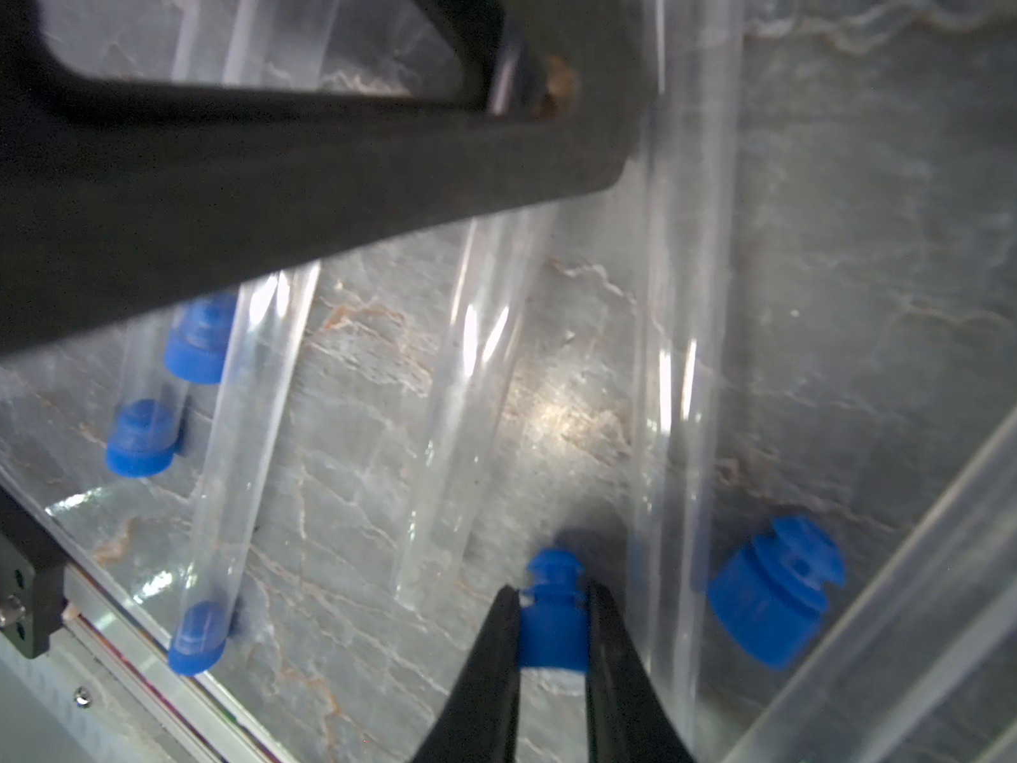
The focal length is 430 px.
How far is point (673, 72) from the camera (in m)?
0.069
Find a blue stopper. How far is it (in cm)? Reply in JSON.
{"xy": [767, 597], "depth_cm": 7.3}
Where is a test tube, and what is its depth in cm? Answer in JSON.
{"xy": [500, 261], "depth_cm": 8.6}
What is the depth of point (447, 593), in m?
0.111
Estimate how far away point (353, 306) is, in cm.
10.1
